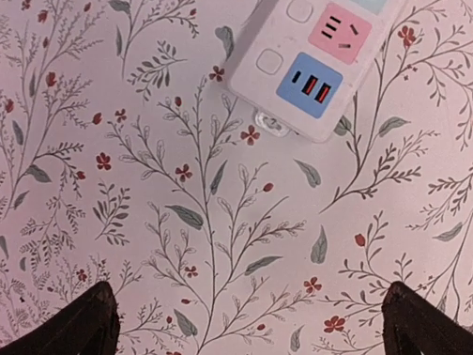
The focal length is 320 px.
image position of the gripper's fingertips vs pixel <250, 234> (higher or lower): Lower.
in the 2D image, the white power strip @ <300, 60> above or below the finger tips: Above.
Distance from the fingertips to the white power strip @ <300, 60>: 15.8 centimeters.
